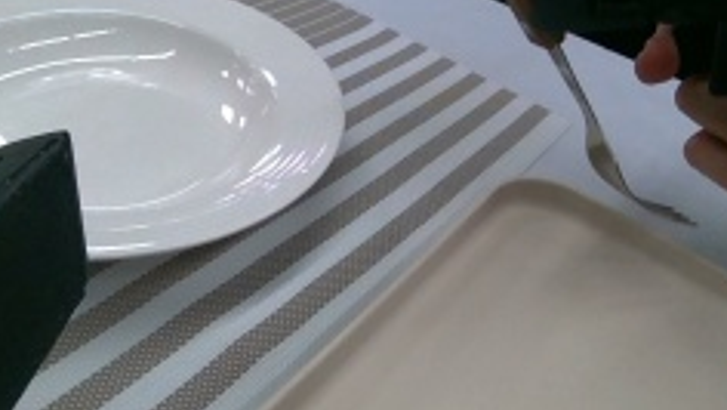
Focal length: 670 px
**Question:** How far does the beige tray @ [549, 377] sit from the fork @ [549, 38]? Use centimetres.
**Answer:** 12.5

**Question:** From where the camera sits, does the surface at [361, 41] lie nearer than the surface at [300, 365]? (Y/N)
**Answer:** N.

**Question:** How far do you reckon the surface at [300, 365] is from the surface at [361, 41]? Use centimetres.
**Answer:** 26.0

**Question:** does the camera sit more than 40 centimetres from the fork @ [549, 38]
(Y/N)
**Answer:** N.

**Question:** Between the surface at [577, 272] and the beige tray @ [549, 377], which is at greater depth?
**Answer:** surface at [577, 272]

